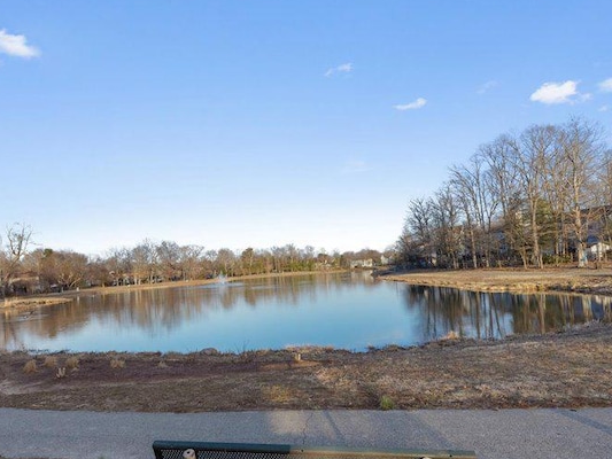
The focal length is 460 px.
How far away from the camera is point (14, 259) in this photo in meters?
61.7

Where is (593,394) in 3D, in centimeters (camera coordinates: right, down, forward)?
(383, 220, 641)

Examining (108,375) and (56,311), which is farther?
(56,311)

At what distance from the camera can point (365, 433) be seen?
5345 millimetres

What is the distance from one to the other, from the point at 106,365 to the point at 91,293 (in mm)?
65847

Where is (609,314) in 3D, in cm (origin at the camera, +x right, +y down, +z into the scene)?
(1288, 364, 2040)

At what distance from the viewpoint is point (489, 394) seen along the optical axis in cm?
663

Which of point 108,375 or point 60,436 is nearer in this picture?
point 60,436

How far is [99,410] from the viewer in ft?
22.6

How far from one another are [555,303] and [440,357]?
18497mm

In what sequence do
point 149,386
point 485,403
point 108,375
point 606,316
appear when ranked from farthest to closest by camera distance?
point 606,316 > point 108,375 > point 149,386 > point 485,403

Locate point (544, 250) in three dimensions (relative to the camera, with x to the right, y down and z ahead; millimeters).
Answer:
(28175, 2497, 56085)

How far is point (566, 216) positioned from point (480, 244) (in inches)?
565

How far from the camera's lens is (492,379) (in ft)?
24.4

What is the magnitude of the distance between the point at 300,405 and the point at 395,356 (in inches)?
241

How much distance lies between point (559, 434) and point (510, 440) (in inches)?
22.7

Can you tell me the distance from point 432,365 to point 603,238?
52.0 m

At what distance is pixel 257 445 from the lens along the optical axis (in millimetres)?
3259

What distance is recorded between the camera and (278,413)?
6.21 m

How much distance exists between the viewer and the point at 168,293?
6188 cm

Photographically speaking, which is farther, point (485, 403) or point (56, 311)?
point (56, 311)

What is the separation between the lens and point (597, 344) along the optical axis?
991 centimetres

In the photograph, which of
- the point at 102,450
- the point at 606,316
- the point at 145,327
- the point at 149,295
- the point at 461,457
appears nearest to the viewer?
the point at 461,457
